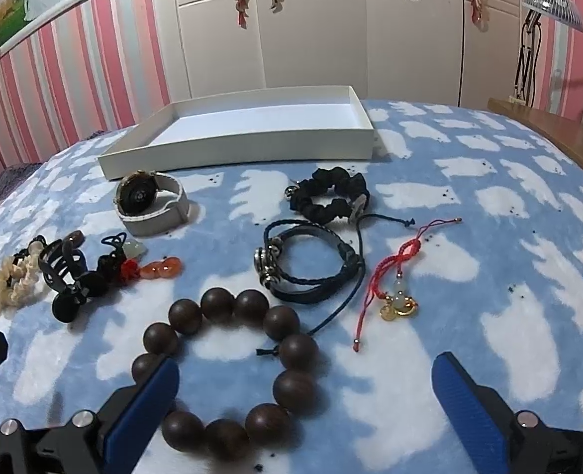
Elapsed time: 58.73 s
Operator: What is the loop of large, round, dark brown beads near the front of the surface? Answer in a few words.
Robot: A beaded bracelet
Operator: Looking at this photo, what's the depth of the point at 313,473 in inches?
Robot: Depth: 3.8 inches.
Operator: If I'm looking through this camera, how far away is the point at 134,304 in inches?
Robot: 7.0 inches, roughly.
Operator: i need the depth for the empty white box lid seen at 243,137
(Unit: inches)
Robot: About 11.8 inches from the camera.
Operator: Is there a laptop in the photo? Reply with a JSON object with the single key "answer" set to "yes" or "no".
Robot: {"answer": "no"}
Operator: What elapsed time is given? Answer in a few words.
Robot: 58.73 s
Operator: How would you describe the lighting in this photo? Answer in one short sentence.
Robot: The scene is brightly and fairly evenly lit.
